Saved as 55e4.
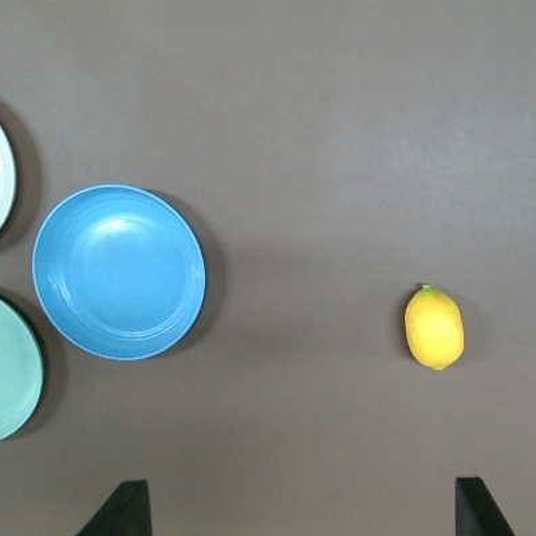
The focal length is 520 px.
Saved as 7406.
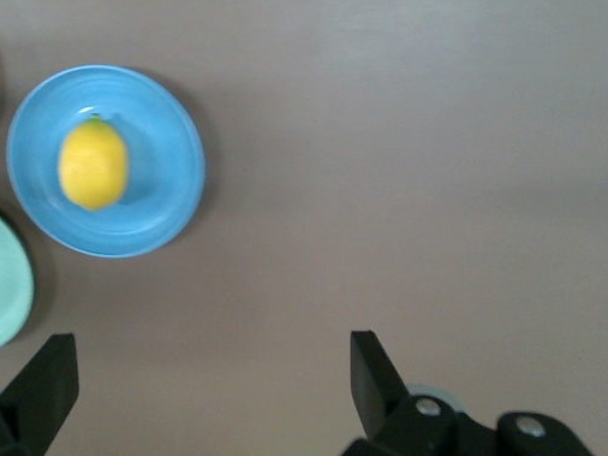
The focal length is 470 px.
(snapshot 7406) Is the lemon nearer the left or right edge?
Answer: left
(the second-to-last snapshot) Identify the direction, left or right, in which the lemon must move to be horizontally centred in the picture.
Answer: left
